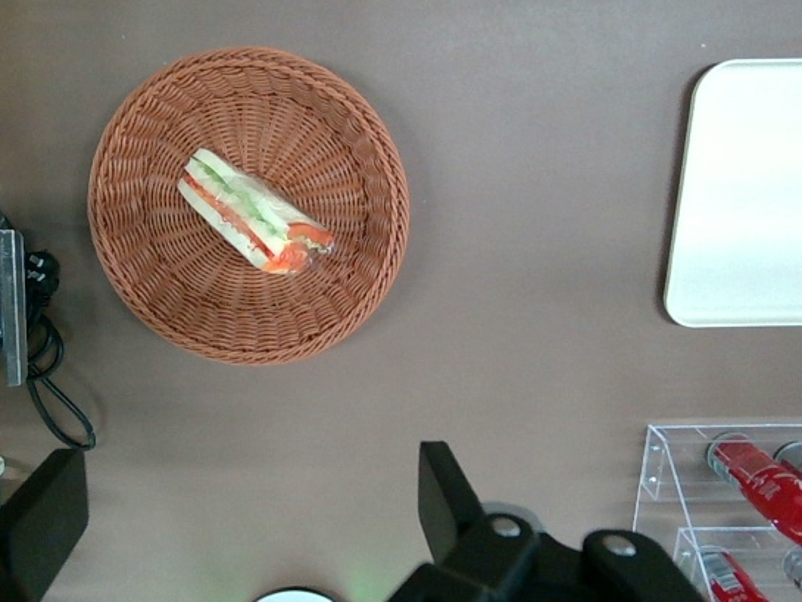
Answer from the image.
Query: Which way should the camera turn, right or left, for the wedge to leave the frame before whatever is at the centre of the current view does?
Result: right
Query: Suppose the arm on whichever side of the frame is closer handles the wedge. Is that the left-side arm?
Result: yes
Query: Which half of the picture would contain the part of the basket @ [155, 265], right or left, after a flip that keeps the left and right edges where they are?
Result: left
